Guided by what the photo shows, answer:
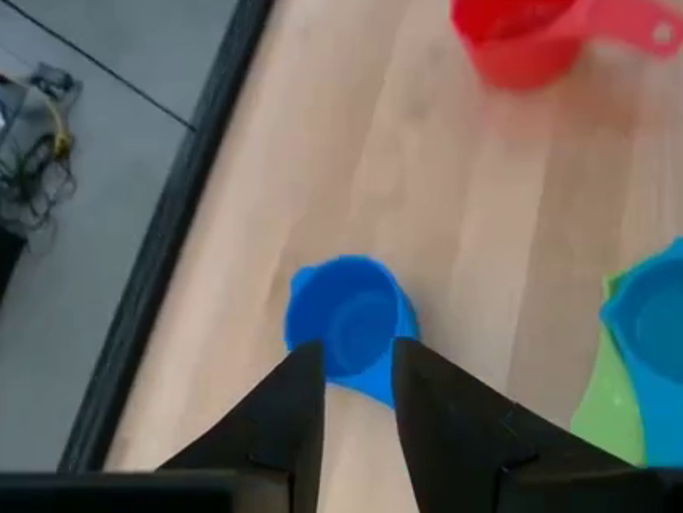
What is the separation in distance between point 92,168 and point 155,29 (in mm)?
741

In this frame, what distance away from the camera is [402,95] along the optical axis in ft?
1.382

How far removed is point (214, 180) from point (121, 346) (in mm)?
172

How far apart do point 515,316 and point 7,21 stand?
3.606 meters

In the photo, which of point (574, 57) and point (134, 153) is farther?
point (134, 153)

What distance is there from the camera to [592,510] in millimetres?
44

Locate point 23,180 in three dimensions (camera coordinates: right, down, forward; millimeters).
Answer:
(-1532, -364, 2426)

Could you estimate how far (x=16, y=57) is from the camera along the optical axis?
9.238 feet

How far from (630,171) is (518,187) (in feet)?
0.209

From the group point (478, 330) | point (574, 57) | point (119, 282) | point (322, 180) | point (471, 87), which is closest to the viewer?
point (478, 330)

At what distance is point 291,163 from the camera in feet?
1.474

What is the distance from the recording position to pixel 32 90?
2670mm

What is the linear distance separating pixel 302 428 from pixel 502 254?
0.288m

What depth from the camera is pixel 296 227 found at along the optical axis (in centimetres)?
41.9

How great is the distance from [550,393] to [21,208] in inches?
105.19

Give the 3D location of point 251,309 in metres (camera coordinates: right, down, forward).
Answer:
(-0.072, 0.042, 0.408)

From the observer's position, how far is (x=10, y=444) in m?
1.791

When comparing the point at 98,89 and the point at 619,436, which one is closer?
the point at 619,436

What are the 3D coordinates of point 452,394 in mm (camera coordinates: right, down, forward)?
(16, 20, 77)

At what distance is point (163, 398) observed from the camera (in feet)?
1.359

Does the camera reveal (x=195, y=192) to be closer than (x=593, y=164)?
No

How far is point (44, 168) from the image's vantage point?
2.417 meters

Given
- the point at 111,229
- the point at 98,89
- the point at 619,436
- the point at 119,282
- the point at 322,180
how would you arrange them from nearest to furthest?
the point at 619,436 < the point at 322,180 < the point at 119,282 < the point at 111,229 < the point at 98,89
